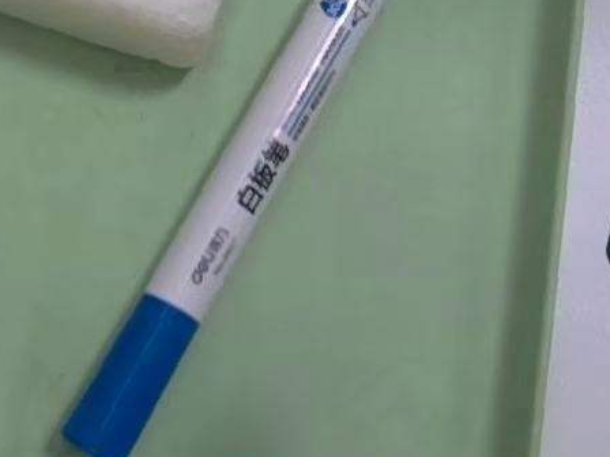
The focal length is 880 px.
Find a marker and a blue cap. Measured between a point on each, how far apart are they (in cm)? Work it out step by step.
Marker: pixel (251, 172), depth ~ 20.6 cm
Blue cap: pixel (135, 371), depth ~ 19.7 cm
Difference across the image ~ 5.2 cm
Depth difference = 20.6 - 19.7 = 0.9 cm
Total distance = sqrt(difference across the image**2 + depth difference**2) = sqrt(5.2**2 + 0.9**2) = 5.3 cm
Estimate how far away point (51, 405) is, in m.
0.21
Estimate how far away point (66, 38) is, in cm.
22.1
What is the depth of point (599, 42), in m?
0.24
